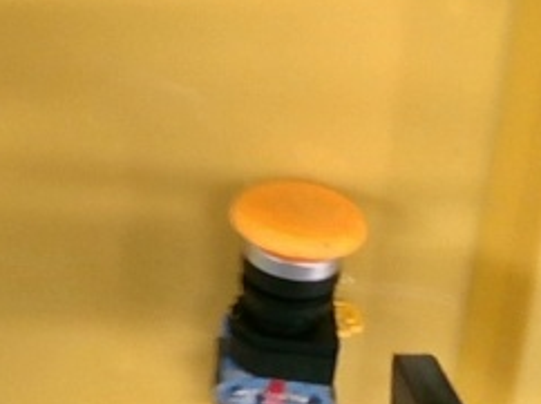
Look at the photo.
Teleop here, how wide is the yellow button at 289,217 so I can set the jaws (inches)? 1.5 in, roughly.
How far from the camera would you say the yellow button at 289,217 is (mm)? Close to 246 mm.
